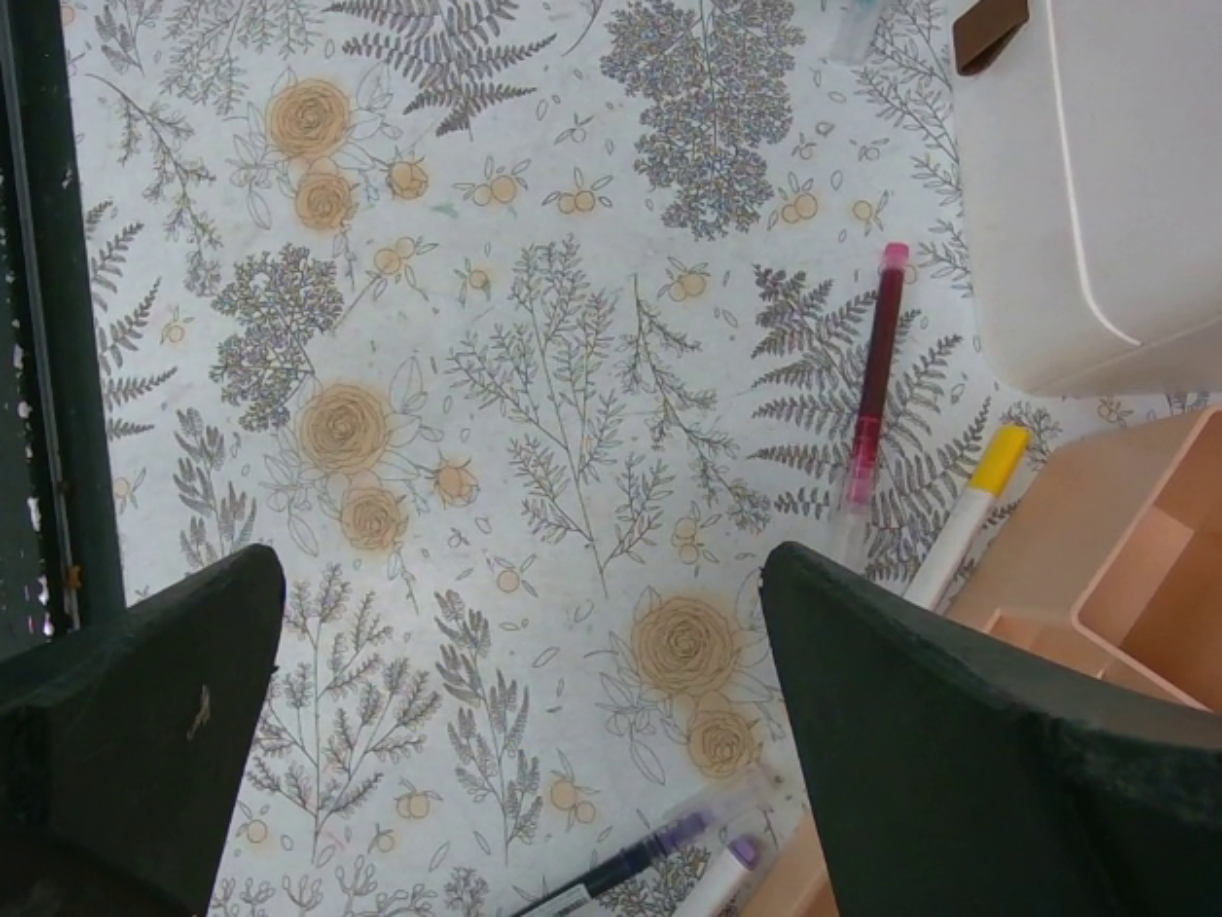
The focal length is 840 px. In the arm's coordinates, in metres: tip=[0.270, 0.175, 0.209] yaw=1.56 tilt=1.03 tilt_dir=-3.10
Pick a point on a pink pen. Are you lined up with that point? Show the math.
Pink pen: at (853, 513)
Where the gripper would land, going straight down: (567, 576)
Offset right in the picture ≈ 0.116 m
Offset up in the picture ≈ 0.024 m
Picture right, in the arm's axes = (cos(yaw), sin(yaw)) = (cos(1.56), sin(1.56)) = (0.011, 1.000)
Picture up, in the arm's axes = (-sin(yaw), cos(yaw)) = (-1.000, 0.011)
Move = offset right × picture right + offset up × picture up = 0.116 × (0.011, 1.000) + 0.024 × (-1.000, 0.011) = (-0.023, 0.116) m
Target = tip + move = (0.270, 0.175) + (-0.023, 0.116) = (0.247, 0.291) m
Distance to move = √((-0.023)² + 0.116²) = 0.118 m
Lined up (within 0.02 m)? 0.118 ≥ 0.02, so no
